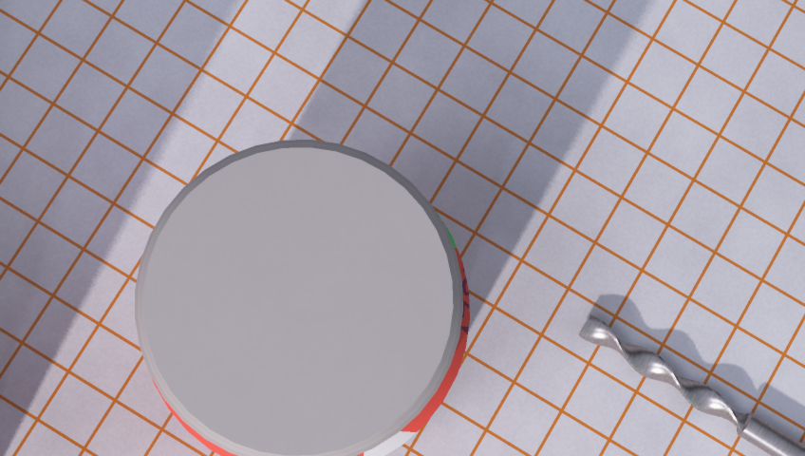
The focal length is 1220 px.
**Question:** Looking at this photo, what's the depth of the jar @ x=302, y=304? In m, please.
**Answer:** 0.222

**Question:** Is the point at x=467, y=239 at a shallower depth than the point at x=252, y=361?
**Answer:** No.

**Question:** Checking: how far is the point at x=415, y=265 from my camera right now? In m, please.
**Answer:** 0.224

